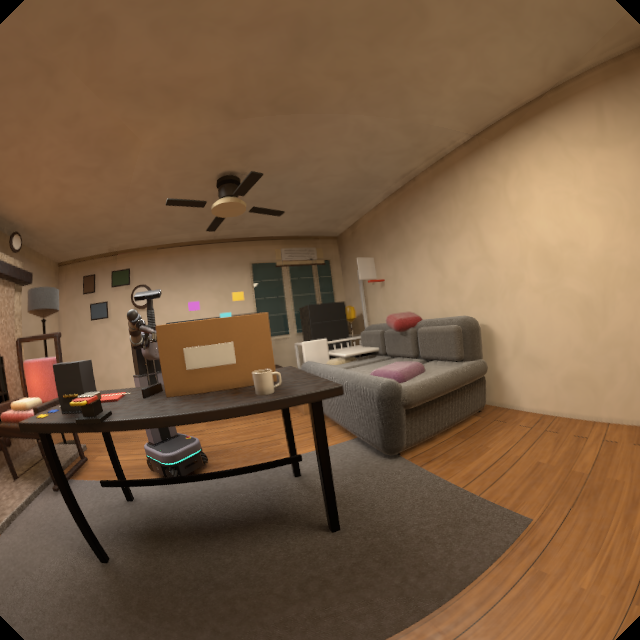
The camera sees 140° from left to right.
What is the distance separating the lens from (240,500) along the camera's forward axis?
132.9 centimetres

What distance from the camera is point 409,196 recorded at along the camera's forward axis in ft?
9.65

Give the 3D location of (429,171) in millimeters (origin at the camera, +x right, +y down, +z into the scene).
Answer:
(1275, -1729, 2537)

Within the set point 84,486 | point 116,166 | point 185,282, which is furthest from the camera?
point 185,282

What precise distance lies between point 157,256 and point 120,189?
1.90 metres

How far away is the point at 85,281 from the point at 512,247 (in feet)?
19.09

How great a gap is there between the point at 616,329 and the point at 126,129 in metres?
3.91

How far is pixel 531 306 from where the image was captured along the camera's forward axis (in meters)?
1.73

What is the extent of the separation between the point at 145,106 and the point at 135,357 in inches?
74.18

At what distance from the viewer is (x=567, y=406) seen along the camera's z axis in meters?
1.39

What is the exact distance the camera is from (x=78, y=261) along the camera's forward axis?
3093 millimetres

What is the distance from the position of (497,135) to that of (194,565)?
3722 millimetres

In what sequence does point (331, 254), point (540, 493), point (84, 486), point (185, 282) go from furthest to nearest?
point (331, 254), point (185, 282), point (84, 486), point (540, 493)

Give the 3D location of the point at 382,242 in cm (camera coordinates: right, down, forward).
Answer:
(90.9, -112.7, 363.3)

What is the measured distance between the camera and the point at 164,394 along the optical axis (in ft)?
3.67

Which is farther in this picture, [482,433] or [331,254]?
[331,254]

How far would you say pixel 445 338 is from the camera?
7.227 ft

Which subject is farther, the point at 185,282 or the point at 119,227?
the point at 185,282

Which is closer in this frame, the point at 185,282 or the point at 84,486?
the point at 84,486

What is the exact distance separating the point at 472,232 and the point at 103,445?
455.1 cm

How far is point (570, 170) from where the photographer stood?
1.11 metres

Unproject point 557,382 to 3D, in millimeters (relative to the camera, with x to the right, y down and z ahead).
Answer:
(1967, 518, 1500)

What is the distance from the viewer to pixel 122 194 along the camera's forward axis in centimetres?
204.3
